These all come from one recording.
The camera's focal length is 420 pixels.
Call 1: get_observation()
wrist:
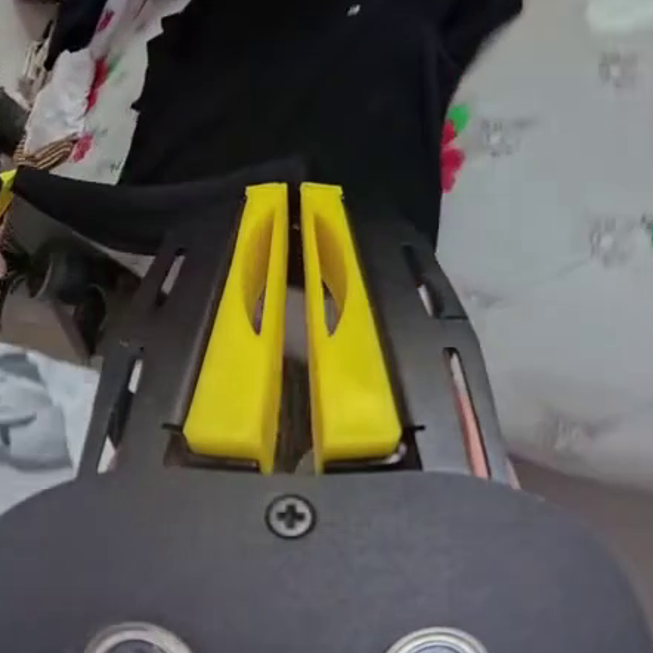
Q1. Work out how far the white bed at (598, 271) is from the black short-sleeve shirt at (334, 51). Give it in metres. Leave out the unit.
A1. 0.307

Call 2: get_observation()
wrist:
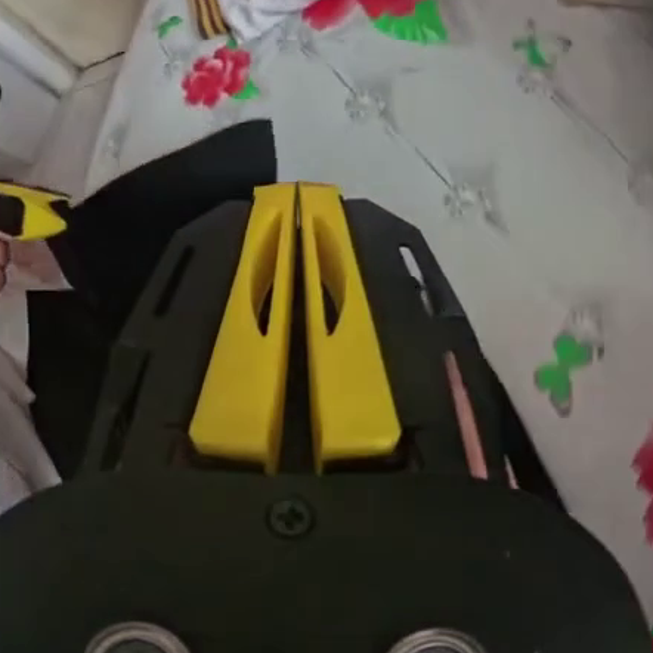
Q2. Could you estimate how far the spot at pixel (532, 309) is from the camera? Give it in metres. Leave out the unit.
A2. 0.252

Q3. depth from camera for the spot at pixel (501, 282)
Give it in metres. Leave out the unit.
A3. 0.259

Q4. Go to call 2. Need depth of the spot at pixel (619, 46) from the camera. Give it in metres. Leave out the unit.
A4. 0.238

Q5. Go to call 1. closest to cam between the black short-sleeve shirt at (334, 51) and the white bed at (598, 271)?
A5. white bed

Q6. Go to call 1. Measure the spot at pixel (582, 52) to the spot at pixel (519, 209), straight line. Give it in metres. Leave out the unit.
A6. 0.134

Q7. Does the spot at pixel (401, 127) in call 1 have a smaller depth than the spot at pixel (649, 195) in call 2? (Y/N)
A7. N

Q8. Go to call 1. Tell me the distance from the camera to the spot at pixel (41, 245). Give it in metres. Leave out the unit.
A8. 1.291

